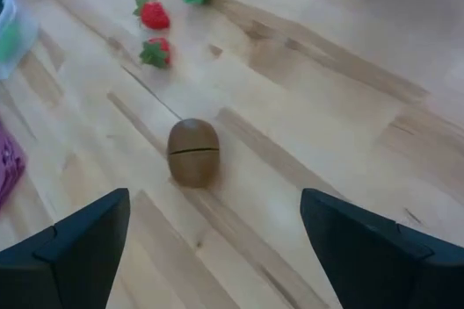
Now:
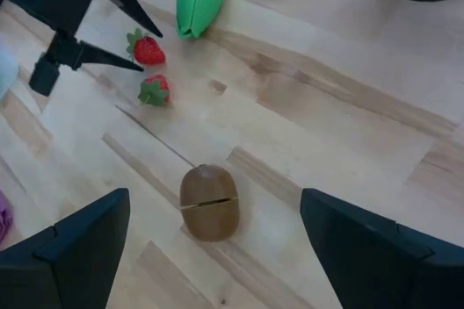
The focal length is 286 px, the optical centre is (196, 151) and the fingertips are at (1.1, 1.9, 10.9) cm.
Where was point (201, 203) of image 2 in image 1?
[184, 150]
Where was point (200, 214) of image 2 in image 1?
[183, 159]
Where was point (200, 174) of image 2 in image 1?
[187, 126]
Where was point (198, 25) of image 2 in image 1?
out of view
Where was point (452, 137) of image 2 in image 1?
[420, 103]
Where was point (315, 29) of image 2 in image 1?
out of view
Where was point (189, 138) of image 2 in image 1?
[183, 97]
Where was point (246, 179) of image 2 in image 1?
[230, 136]
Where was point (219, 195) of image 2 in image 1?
[201, 144]
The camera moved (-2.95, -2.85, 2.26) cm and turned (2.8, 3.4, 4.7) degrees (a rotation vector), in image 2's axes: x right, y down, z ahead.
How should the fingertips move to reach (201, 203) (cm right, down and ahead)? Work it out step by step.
Same point in image 1: (184, 150)
Lens distortion: small
With the camera's turn undone = (184, 150) rotated by (-2.8, -3.4, -4.7) degrees = (167, 166)
Shift in y = 166 - 203 = -37 px
Pixels from centre = 166 - 151 = 15 px
Depth = (focal length · move down - pixels from centre · move ahead) / shift = (286 · (-2.85) - 15 · 2.26) / (-37) = (-815.1 - 33.9) / (-37) = -849 / (-37) = 22.9 cm
Right of the camera = (x - centre x) · depth / focal length = (201 - 196) · 22.9 / 286 = 0.4 cm
Down from the camera = (y - centre y) · depth / focal length = (203 - 151) · 22.9 / 286 = 4.2 cm
From the fingertips = (right, down, depth) - fingertips = (0.4, 4.2, 22.9) - (1.1, 1.9, 10.9) = (-0.7, 2.3, 12.0) cm
Would closing now pinch that exact spot? no
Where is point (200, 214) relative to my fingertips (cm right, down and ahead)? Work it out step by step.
Same point in image 1: (183, 159)
Lens distortion: small
With the camera's turn undone = (183, 159) rotated by (-2.8, -3.4, -4.7) degrees = (167, 175)
Shift in y = 175 - 214 = -39 px
Pixels from centre = 175 - 151 = 24 px
Depth = (focal length · move down - pixels from centre · move ahead) / shift = (286 · (-2.85) - 24 · 2.26) / (-39) = (-815.1 - 54.24) / (-39) = -869.34 / (-39) = 22.3 cm
Right of the camera = (x - centre x) · depth / focal length = (200 - 196) · 22.3 / 286 = 0.3 cm
Down from the camera = (y - centre y) · depth / focal length = (214 - 151) · 22.3 / 286 = 4.9 cm
From the fingertips = (right, down, depth) - fingertips = (0.3, 4.9, 22.3) - (1.1, 1.9, 10.9) = (-0.8, 3.0, 11.4) cm
Would closing now pinch that exact spot? no
